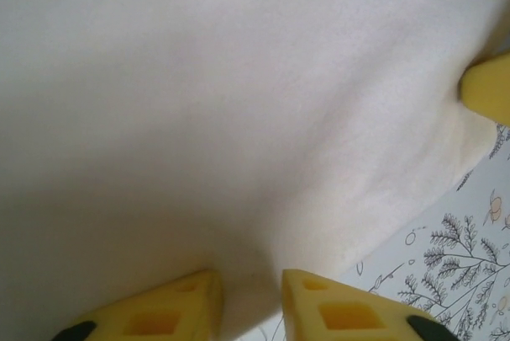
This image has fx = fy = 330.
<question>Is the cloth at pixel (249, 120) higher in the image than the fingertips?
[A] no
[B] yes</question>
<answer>[B]</answer>
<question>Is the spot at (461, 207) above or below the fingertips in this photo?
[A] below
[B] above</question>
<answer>[B]</answer>
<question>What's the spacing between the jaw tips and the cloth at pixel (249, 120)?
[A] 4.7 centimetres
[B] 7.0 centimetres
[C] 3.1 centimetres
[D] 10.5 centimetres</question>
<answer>[A]</answer>
